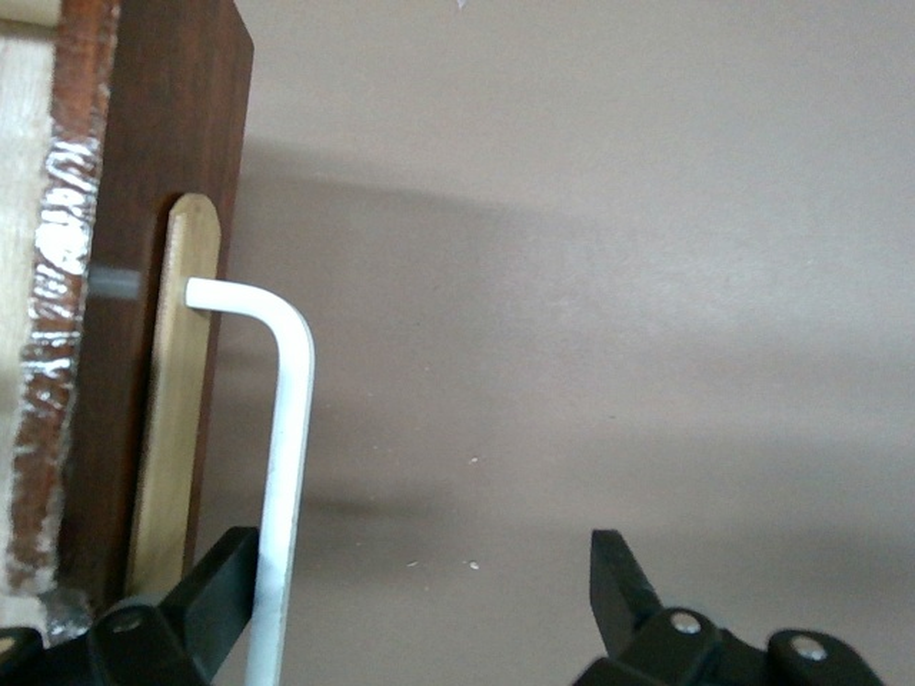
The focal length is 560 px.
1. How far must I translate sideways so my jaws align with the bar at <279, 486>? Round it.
For the bar at <279, 486>: 0.03 m left.
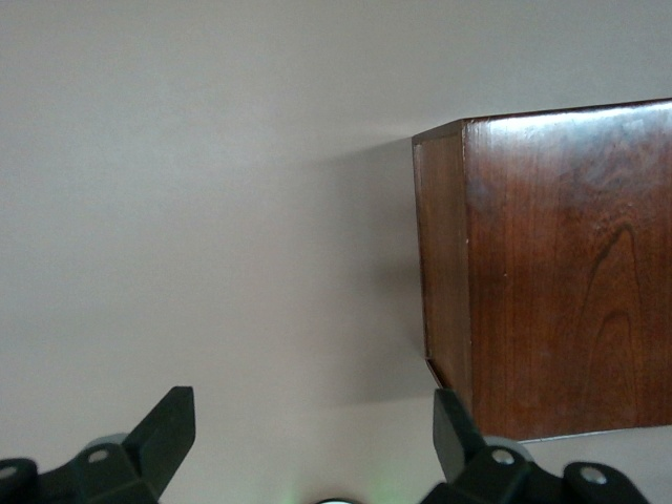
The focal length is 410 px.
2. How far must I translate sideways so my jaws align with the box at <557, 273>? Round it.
For the box at <557, 273>: 0.23 m right.
